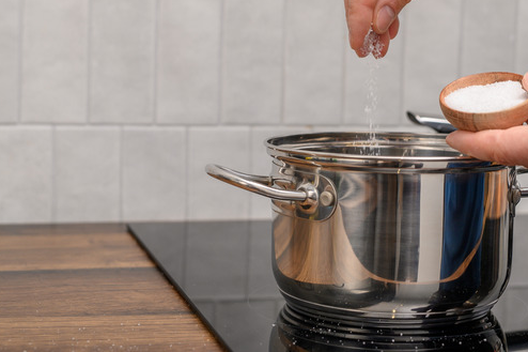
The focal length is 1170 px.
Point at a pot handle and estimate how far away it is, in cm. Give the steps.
Location: (264, 185)
Endpoints: (204, 169), (317, 199)
Apparent size = sqrt((317 - 204)^2 + (199 - 169)^2) = 117 px
True size ≈ 9.5 cm
Distance from the camera = focal length * true size / apparent size = 1170 * 9.5 / 117 = 95.0 cm
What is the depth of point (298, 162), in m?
0.957
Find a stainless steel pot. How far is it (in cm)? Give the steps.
Location: (386, 223)
Endpoints: (206, 168), (508, 242)
Apparent size = sqrt((508 - 206)^2 + (242 - 168)^2) = 311 px
True size ≈ 24.8 cm
Distance from the camera = focal length * true size / apparent size = 1170 * 24.8 / 311 = 93.3 cm
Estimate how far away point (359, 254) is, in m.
0.928
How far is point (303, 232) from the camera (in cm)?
96.0
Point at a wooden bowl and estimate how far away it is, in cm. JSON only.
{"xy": [485, 117], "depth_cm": 91.2}
